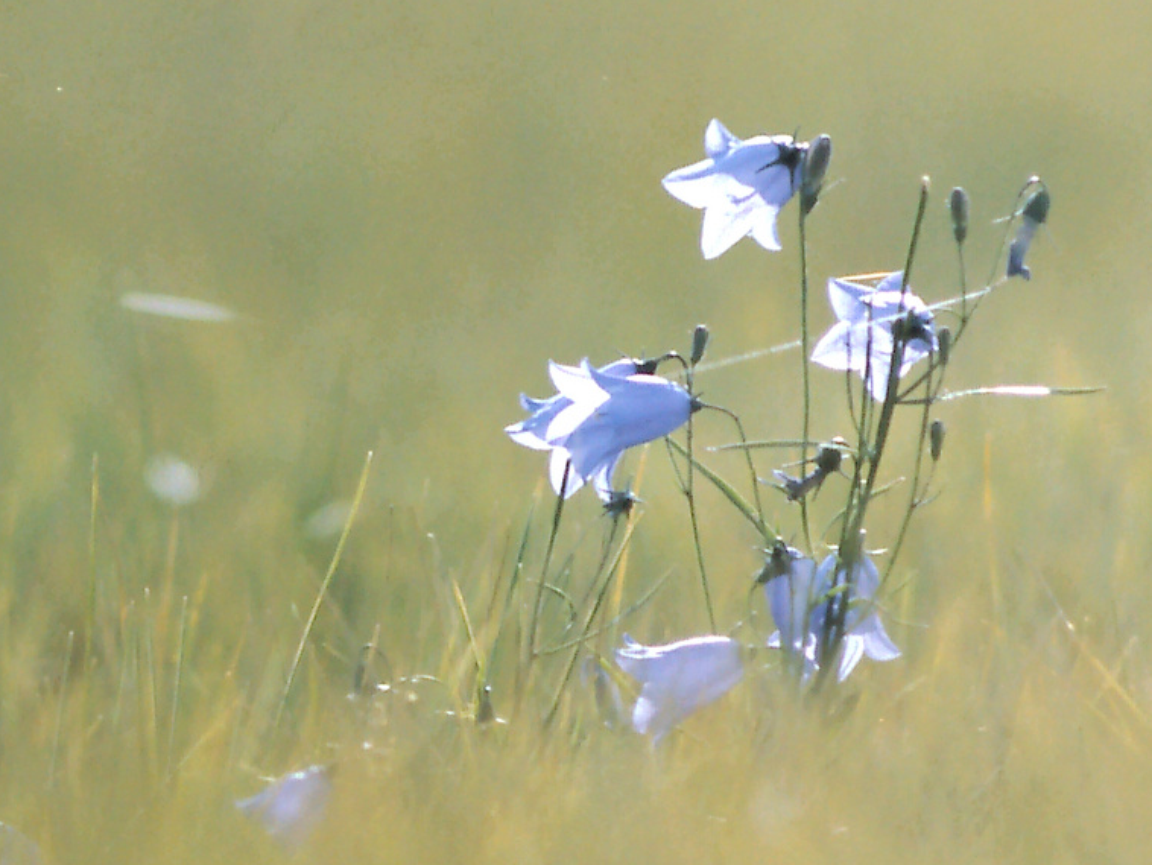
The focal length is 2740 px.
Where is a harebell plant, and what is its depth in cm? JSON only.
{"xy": [819, 465], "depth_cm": 34.4}
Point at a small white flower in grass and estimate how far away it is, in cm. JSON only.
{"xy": [598, 420], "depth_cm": 33.8}
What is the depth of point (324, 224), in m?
0.434
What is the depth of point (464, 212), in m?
0.437
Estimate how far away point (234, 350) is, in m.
0.413
